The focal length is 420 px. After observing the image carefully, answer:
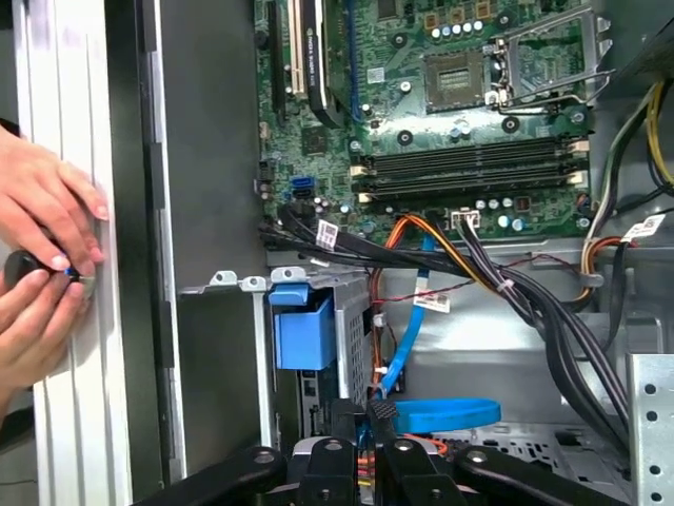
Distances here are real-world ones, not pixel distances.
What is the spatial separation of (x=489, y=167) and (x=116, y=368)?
0.393 meters

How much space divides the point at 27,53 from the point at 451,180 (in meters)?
0.468

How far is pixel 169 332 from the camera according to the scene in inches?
7.89

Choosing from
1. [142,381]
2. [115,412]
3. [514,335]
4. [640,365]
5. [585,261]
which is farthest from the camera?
[115,412]

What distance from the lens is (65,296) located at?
39.2 cm

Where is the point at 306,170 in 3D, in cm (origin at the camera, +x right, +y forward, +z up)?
(-2.2, 33.9, 7.1)

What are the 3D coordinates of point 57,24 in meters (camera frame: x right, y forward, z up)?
(-0.289, 0.431, 0.243)

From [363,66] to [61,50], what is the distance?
33.2cm

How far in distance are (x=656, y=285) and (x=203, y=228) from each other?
0.776 feet

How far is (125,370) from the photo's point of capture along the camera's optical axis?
0.200 meters

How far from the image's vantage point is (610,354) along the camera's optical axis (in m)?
0.222

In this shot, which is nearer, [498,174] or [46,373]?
[498,174]

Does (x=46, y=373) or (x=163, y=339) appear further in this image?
(x=46, y=373)

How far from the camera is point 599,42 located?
25.9cm

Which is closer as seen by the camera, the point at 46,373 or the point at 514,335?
the point at 514,335

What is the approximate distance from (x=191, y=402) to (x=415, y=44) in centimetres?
29.3

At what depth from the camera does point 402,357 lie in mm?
270

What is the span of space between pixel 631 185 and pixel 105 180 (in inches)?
17.90

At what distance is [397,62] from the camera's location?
1.044 ft

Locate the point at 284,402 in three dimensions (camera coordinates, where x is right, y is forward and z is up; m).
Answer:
(-0.024, 0.201, -0.070)

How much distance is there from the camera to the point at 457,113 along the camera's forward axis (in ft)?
1.005

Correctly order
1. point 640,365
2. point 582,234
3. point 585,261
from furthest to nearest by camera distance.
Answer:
1. point 582,234
2. point 585,261
3. point 640,365

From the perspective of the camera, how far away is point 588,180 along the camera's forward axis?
0.931ft
